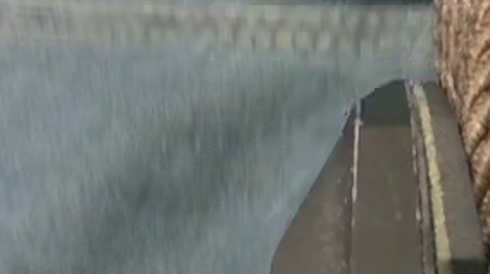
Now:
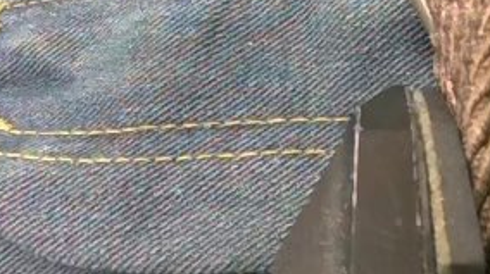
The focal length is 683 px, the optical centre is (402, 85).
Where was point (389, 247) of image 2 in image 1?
on the gripper
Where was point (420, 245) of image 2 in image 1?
on the gripper
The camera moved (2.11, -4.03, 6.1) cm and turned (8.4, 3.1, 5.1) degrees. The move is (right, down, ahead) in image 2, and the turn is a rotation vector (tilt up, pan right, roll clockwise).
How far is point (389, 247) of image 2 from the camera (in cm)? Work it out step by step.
Same point in image 1: it moves with the camera, so can't triangulate
Depth by eye ≈ 6.1 cm
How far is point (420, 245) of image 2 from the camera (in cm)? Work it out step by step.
Same point in image 1: it moves with the camera, so can't triangulate
Depth by eye ≈ 6.1 cm
